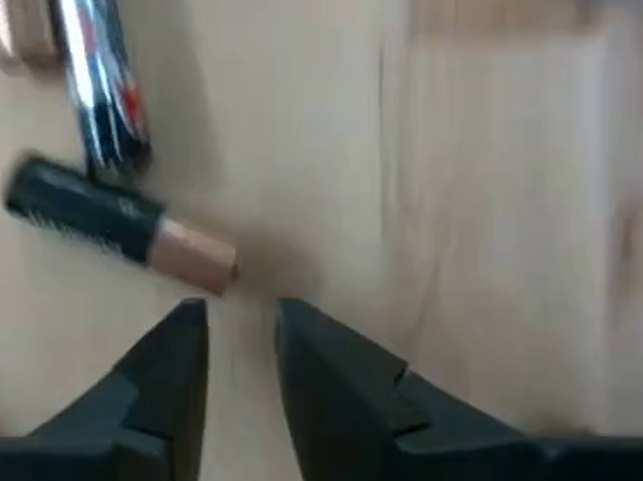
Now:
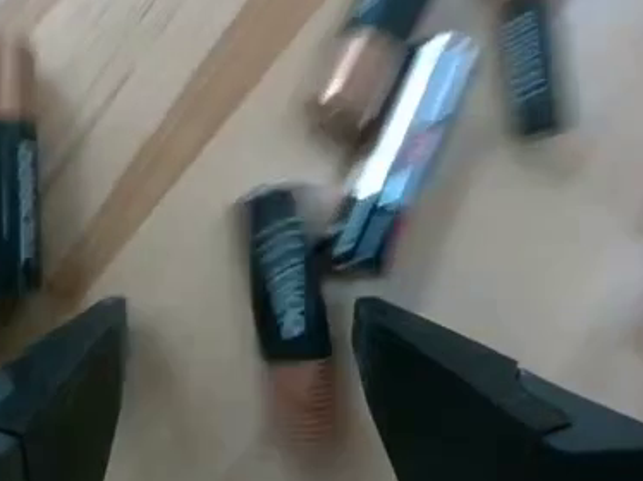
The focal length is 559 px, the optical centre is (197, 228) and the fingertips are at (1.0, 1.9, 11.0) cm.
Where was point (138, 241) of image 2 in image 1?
out of view
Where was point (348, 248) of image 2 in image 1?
[103, 149]
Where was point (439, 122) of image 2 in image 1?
out of view
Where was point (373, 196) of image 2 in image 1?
[94, 96]
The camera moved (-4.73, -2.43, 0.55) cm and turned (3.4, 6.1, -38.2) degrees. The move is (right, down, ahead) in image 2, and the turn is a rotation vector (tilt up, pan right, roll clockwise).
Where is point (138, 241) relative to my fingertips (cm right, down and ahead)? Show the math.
In image 1: out of view, so can't triangulate
Estimated depth ≈ 11.2 cm
Right of the camera = (x - centre x) × depth / focal length = (138 - 197) × 11.2 / 559 = -1.2 cm
Down from the camera = (y - centre y) × depth / focal length = (241 - 228) × 11.2 / 559 = 0.3 cm
From the fingertips = (right, down, depth) - fingertips = (-1.2, 0.3, 11.2) - (1.0, 1.9, 11.0) = (-2.2, -1.6, 0.2) cm
Between the fingers? maybe
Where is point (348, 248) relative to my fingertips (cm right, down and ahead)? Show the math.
In image 1: (103, 149)
Lens distortion: small
Without the rotation = (103, 149) rotated by (-3.4, -6.1, 38.2) degrees = (106, 118)
Disparity in x = 106 - 348 = -242 px
Pixels from centre = 106 - 197 = -91 px
Depth = (focal length × move right - pixels from centre × move ahead) / disparity = (559 × (-4.73) - (-91) × 0.55) / (-242) = (-2644.07 - (-50.05)) / (-242) = -2594.02 / (-242) = 10.7 cm
Right of the camera = (x - centre x) × depth / focal length = (348 - 197) × 10.7 / 559 = 2.9 cm
Down from the camera = (y - centre y) × depth / focal length = (248 - 228) × 10.7 / 559 = 0.4 cm
From the fingertips = (right, down, depth) - fingertips = (2.9, 0.4, 10.7) - (1.0, 1.9, 11.0) = (1.9, -1.5, -0.3) cm
Between the fingers? maybe
